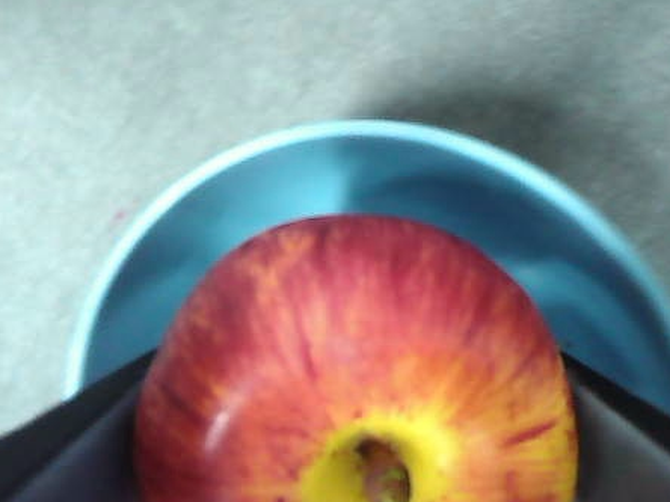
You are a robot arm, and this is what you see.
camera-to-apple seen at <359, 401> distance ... 89 millimetres.
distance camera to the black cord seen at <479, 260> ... Black cord not visible.
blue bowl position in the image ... <397, 169>
